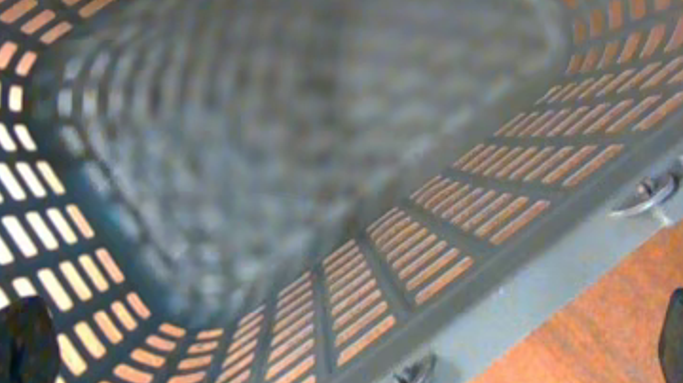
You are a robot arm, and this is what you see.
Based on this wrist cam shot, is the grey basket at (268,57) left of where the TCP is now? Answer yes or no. Yes
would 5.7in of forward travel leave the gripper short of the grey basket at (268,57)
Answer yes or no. Yes
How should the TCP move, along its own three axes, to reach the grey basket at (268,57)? Left 2.8in, down 3.6in, forward 13.8in
